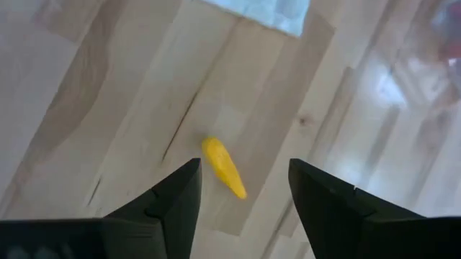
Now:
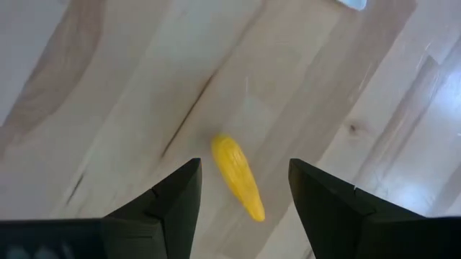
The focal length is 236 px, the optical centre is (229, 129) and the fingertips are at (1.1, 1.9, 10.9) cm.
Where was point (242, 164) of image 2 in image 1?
[226, 156]
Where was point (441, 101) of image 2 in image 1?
[359, 96]
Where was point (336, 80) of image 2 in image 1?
[286, 87]
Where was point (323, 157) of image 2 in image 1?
[284, 144]
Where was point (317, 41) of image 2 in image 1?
[270, 60]
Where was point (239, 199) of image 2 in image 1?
[226, 183]
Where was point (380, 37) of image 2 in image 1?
[313, 54]
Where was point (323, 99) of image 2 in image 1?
[279, 101]
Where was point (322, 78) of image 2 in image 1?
[276, 87]
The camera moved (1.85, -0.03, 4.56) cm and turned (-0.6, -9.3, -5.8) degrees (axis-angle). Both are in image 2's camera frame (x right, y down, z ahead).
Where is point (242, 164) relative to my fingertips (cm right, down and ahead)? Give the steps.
Match in image 1: (226, 156)
Lens distortion: small
With the camera's turn undone = (226, 156) rotated by (0.6, 9.3, 5.8) degrees = (262, 155)
Disparity in x = 262 - 242 = 20 px
Pixels from centre = 262 - 229 = 33 px
Depth = (focal length * move right - pixels from centre * move ahead) / disparity = (236 * 1.85 - 33 * 4.56) / 20 = (436.6 - 150.48) / 20 = 286.12 / 20 = 14.3 cm
Right of the camera = (x - centre x) * depth / focal length = (242 - 229) * 14.3 / 236 = 0.8 cm
Down from the camera = (y - centre y) * depth / focal length = (164 - 129) * 14.3 / 236 = 2.1 cm
Offset = (right, down, depth) - fingertips = (0.8, 2.1, 14.3) - (1.1, 1.9, 10.9) = (-0.3, 0.2, 3.4) cm
Between the fingers? no
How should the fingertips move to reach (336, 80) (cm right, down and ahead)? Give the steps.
Match in image 1: (286, 87)
Lens distortion: small, but there's too little parallax to triangulate reliably
Depth: about 15.6 cm
Right of the camera = (x - centre x) * depth / focal length = (336 - 229) * 15.6 / 236 = 7.1 cm
Down from the camera = (y - centre y) * depth / focal length = (80 - 129) * 15.6 / 236 = -3.2 cm
Offset = (right, down, depth) - fingertips = (7.1, -3.2, 15.6) - (1.1, 1.9, 10.9) = (6.0, -5.1, 4.7) cm
Between the fingers? no
